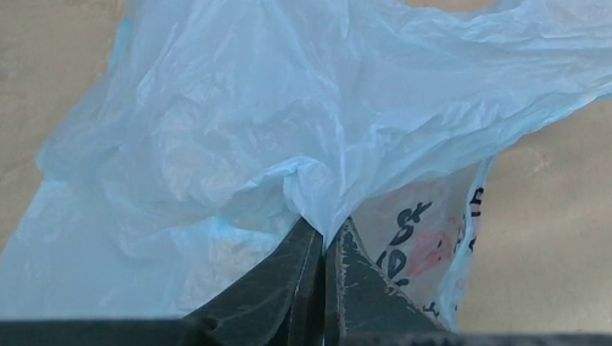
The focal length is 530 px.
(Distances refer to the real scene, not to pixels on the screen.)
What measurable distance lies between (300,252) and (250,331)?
39 mm

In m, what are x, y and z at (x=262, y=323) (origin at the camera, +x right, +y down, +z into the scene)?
(-0.006, 0.021, 0.076)

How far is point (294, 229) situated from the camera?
0.13 metres

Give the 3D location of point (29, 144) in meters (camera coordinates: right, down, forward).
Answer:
(-0.197, -0.021, 0.393)

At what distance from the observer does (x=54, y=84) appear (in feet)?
1.32

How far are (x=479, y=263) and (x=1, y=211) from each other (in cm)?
33.3

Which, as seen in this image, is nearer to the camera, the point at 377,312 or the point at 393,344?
the point at 393,344

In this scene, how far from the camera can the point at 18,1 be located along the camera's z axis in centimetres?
42.0

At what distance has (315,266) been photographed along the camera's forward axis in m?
0.11

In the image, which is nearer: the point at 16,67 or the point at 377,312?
the point at 377,312

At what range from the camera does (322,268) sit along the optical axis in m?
0.12

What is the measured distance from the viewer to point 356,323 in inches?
3.01

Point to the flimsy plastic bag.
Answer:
(320,109)

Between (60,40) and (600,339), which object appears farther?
(60,40)

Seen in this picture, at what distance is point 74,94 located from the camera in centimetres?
40.1

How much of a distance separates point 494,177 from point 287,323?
0.33 m

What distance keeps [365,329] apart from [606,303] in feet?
1.15

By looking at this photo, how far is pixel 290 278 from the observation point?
97mm
